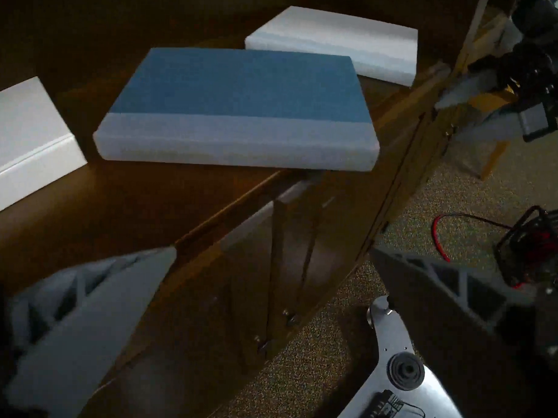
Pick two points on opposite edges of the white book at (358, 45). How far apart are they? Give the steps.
Actual span ≈ 23.6 cm
Endpoints: (265, 24), (416, 58)
Span in pixels = √((416 − 265)² + (58 − 24)²) = 155 px
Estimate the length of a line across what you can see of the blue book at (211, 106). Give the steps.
Actual span ≈ 24.3 cm
Endpoints: (114, 102), (368, 113)
Span in pixels = √((368 − 114)² + (113 − 102)²) = 254 px
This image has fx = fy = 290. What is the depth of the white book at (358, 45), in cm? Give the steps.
Depth = focal length × actual span / span in pixels = 290 × 23.6 / 155 = 44.2 cm
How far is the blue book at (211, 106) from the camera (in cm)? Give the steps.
Depth = focal length × actual span / span in pixels = 290 × 24.3 / 254 = 27.7 cm
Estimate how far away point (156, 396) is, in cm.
29.7
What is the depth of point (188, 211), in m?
0.225
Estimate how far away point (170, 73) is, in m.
0.313
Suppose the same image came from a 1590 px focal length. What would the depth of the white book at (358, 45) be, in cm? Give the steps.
Depth = focal length × actual span / span in pixels = 1590 × 23.6 / 155 = 242.1 cm
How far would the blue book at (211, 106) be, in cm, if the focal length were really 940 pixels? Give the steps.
Depth = focal length × actual span / span in pixels = 940 × 24.3 / 254 = 89.9 cm
